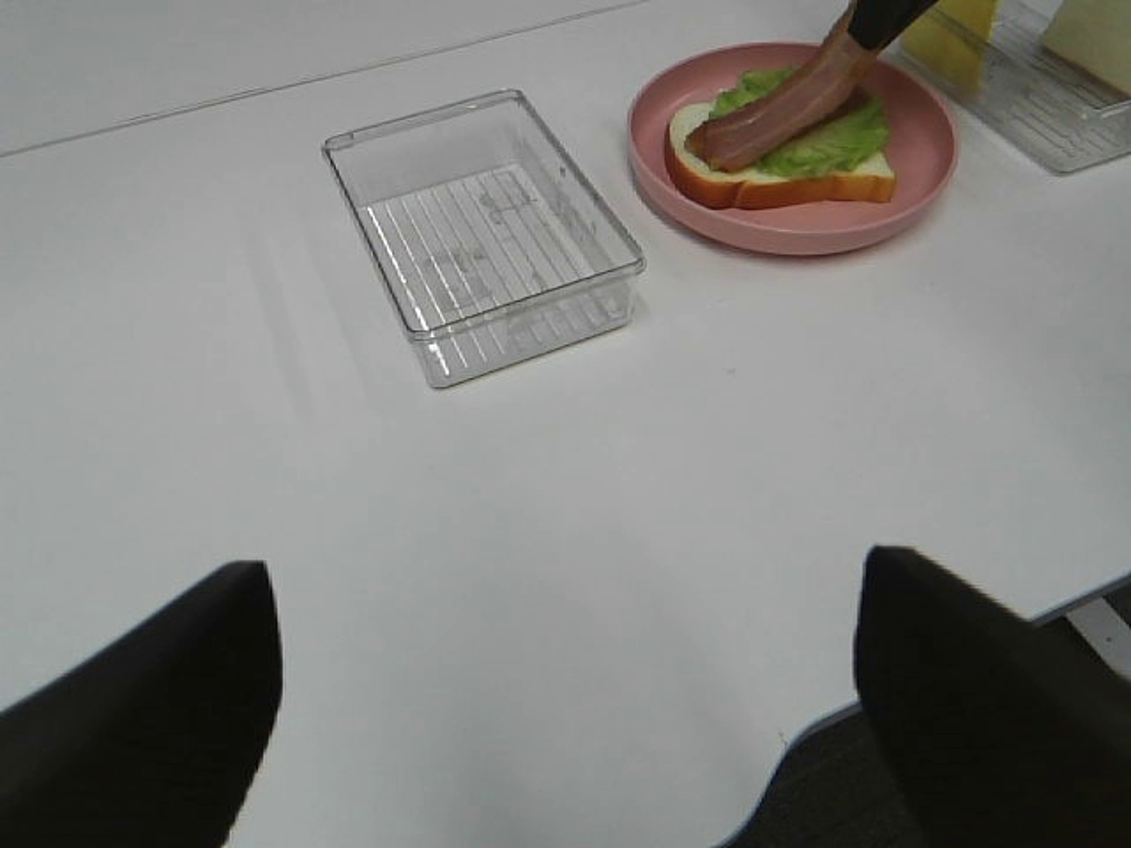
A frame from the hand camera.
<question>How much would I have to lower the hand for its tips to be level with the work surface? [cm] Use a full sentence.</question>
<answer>The tool tip's height over the work surface is 24.1 cm.</answer>
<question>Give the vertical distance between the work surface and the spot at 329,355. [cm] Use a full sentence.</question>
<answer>Relative to the work surface, the height of the spot at 329,355 is 0.0 cm.</answer>
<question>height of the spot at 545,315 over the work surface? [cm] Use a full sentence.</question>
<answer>Measured up from the work surface, the spot at 545,315 is at 2.5 cm.</answer>
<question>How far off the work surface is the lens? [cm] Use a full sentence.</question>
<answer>The camera is 35.4 cm above the work surface.</answer>
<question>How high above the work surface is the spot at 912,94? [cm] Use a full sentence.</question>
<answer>The spot at 912,94 is 3.0 cm above the work surface.</answer>
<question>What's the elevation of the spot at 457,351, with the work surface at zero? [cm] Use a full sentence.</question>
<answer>Relative to the work surface, the height of the spot at 457,351 is 2.0 cm.</answer>
